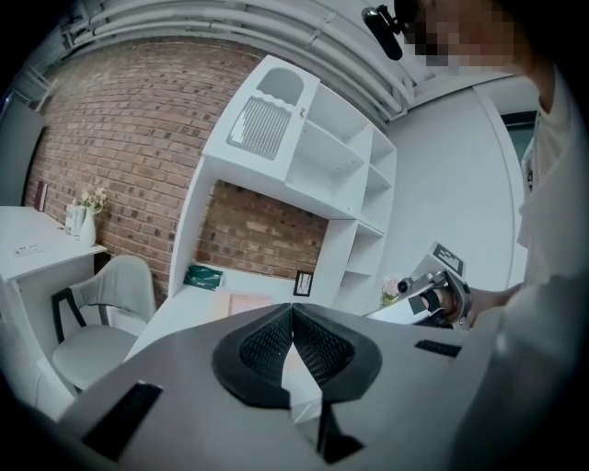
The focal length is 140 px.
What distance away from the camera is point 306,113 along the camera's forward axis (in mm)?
475

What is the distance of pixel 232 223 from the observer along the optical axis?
72.5 cm

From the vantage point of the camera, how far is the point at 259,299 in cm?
54.7

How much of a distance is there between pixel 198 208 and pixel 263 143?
0.36m

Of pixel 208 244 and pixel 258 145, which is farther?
pixel 208 244

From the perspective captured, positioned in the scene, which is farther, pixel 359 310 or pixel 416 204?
pixel 416 204

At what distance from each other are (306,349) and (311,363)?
12 mm

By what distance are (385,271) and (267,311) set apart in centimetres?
124.4

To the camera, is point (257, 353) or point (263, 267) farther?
point (263, 267)

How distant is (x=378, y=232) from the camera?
2.414 feet

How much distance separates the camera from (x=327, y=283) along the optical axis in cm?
73.4

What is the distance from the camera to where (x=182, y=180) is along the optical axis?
0.60 metres

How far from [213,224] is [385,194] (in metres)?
1.07

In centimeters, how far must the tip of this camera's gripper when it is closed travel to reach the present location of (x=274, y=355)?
4.8

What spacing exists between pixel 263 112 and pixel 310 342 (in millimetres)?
659

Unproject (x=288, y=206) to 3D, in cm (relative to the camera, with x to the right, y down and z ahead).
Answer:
(-2.0, -18.1, 83.8)

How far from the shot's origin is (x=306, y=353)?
0.09 metres

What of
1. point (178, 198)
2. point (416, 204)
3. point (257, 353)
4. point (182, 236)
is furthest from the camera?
point (416, 204)

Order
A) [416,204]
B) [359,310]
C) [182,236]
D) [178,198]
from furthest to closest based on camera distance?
[416,204] → [359,310] → [178,198] → [182,236]

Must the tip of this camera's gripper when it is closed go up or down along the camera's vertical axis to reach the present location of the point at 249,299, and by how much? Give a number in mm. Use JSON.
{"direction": "down", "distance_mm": 210}

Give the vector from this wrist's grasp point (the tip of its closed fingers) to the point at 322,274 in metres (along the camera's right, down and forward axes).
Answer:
(0.173, 0.175, 0.680)

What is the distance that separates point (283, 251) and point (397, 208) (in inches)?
41.15

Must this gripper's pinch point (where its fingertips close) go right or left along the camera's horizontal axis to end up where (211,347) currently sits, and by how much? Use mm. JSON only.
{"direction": "left", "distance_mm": 45}

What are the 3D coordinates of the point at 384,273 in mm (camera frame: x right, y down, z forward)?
(775, 318, 1021)

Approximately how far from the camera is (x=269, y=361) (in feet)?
0.24

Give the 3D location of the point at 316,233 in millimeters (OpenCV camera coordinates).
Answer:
(165, -19, 932)

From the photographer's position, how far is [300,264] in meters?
0.91
